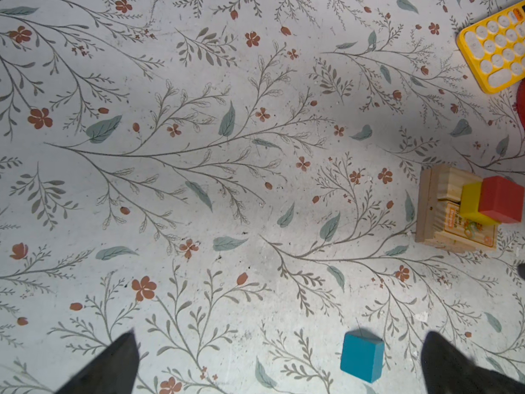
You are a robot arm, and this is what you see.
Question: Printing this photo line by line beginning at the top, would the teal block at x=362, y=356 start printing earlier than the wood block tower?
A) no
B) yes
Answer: A

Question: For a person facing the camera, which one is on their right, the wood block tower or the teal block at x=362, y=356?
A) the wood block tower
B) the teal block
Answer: B

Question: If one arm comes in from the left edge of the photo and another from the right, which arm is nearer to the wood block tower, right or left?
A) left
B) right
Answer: B

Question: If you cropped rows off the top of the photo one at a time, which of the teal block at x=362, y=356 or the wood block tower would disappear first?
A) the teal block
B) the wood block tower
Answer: B

